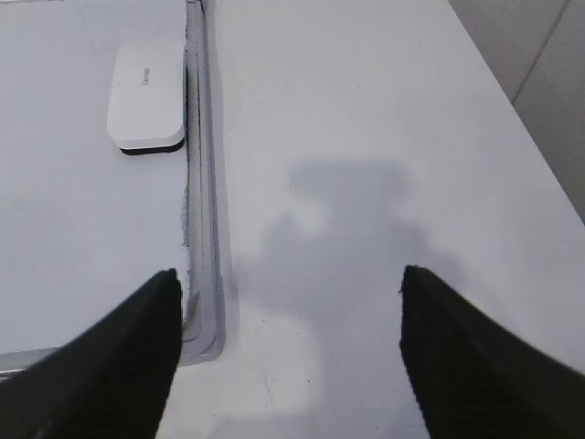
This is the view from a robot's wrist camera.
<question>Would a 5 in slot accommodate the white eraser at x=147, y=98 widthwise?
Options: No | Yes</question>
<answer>Yes</answer>
